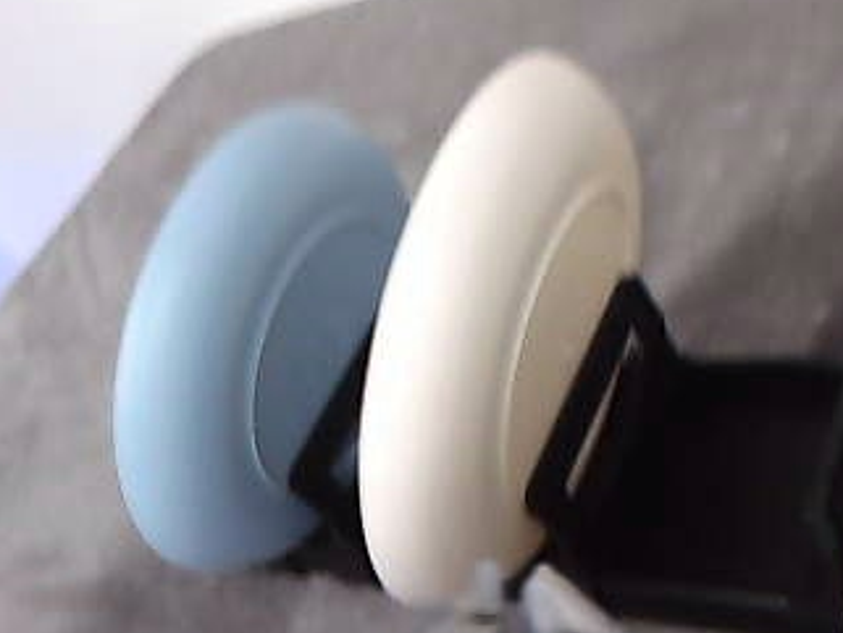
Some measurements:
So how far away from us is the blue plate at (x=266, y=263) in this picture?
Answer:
Around 43.1 cm.
